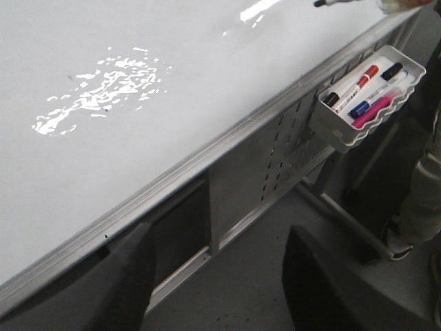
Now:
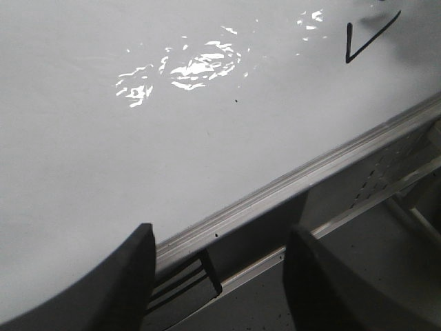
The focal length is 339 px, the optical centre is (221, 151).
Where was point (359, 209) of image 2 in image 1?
[270, 200]
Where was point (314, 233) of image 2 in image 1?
[231, 230]
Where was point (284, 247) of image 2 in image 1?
[206, 247]
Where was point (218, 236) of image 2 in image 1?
[107, 237]
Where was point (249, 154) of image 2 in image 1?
[128, 155]
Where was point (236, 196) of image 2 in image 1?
[122, 197]
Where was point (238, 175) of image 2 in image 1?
[120, 176]
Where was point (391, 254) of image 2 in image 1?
hidden
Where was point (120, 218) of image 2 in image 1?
[0, 234]
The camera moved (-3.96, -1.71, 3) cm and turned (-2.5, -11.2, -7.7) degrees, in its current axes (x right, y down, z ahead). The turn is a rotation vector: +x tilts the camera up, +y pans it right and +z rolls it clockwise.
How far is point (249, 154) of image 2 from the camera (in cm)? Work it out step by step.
Match in image 1: (128, 155)
Lens distortion: small
With the camera's turn undone = (128, 155) rotated by (2.5, 11.2, 7.7) degrees = (197, 133)
Shift in x = 197 − 249 = -52 px
Pixels from centre = 197 − 221 = -24 px
Depth = (focal length × move right − pixels from centre × move ahead) / shift = (339 × (-3.96) − (-24) × 3) / (-52) = (-1342.44 − (-72)) / (-52) = -1270.44 / (-52) = 24.4 cm
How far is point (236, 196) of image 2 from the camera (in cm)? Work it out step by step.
Match in image 1: (122, 197)
Lens distortion: small
With the camera's turn undone = (122, 197) rotated by (2.5, 11.2, 7.7) degrees = (187, 172)
Shift in x = 187 − 236 = -49 px
Pixels from centre = 187 − 221 = -34 px
Depth = (focal length × move right − pixels from centre × move ahead) / shift = (339 × (-3.96) − (-34) × 3) / (-49) = (-1342.44 − (-102)) / (-49) = -1240.44 / (-49) = 25.3 cm
